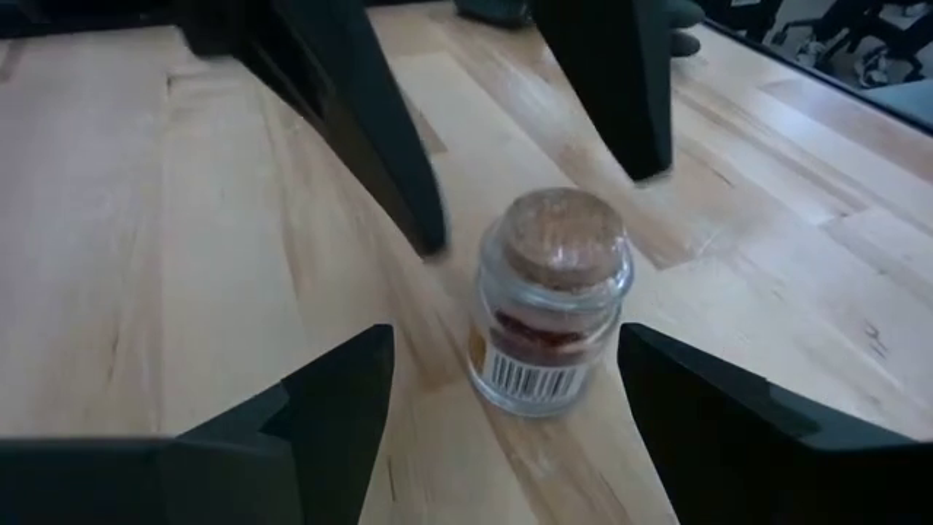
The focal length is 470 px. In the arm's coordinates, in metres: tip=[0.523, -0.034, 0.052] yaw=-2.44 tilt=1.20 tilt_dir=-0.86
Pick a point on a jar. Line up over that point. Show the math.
Jar: at (556, 257)
Going straight down, the gripper lands at: (506, 440)
Error right in the picture ≈ 0.009 m
Error up in the picture ≈ 0.012 m
Picture right, in the arm's axes = (cos(yaw), sin(yaw)) = (cos(-2.44), sin(-2.44)) = (-0.764, -0.645)
Picture up, in the arm's axes = (-sin(yaw), cos(yaw)) = (0.645, -0.764)
Move = error right * picture right + error up * picture up = 0.009 * (-0.764, -0.645) + 0.012 * (0.645, -0.764) = (0.001, -0.015) m
Target = tip + move = (0.523, -0.034) + (0.001, -0.015) = (0.524, -0.049) m
Length of the move = sqrt(0.001^2 + (-0.015)^2) = 0.015 m
Already lined up (within 0.02 m)? 0.015 < 0.02, so yes
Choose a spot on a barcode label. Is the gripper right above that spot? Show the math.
Barcode label: at (532, 384)
Going straight down, the gripper lands at: (506, 440)
Error right in the picture ≈ 0.007 m
Error up in the picture ≈ 0.005 m
Picture right, in the arm's axes = (cos(yaw), sin(yaw)) = (cos(-2.44), sin(-2.44)) = (-0.764, -0.645)
Picture up, in the arm's axes = (-sin(yaw), cos(yaw)) = (0.645, -0.764)
Move = error right * picture right + error up * picture up = 0.007 * (-0.764, -0.645) + 0.005 * (0.645, -0.764) = (-0.002, -0.008) m
Target = tip + move = (0.523, -0.034) + (-0.002, -0.008) = (0.521, -0.042) m
Length of the move = sqrt((-0.002)^2 + (-0.008)^2) = 0.008 m
Lined up (within 0.02 m)? 0.008 < 0.02, so yes
